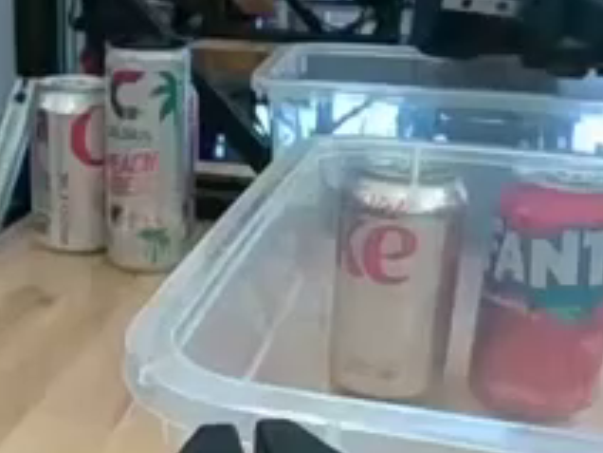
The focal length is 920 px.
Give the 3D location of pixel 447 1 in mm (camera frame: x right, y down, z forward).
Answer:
(75, -117, 517)

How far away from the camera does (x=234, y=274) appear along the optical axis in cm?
26.9

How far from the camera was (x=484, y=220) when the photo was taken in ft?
1.527

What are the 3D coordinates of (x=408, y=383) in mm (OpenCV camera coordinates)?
(53, 81, 484)

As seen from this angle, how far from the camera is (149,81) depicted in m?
0.609

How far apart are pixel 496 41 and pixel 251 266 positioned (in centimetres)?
28.4

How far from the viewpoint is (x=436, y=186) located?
457mm

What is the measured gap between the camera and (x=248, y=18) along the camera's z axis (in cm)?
191.9

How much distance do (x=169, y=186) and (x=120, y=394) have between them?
199mm

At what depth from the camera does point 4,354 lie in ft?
1.677

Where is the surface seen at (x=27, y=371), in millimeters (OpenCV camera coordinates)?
(-152, 80, 494)

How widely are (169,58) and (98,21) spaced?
19.3cm

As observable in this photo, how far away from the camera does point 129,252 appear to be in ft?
2.134

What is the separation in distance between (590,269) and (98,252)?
37.0 centimetres

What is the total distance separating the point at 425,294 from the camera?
468 millimetres

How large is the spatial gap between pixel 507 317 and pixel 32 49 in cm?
48.3

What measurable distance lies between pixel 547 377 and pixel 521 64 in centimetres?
16.9

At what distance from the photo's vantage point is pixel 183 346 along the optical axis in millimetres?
220
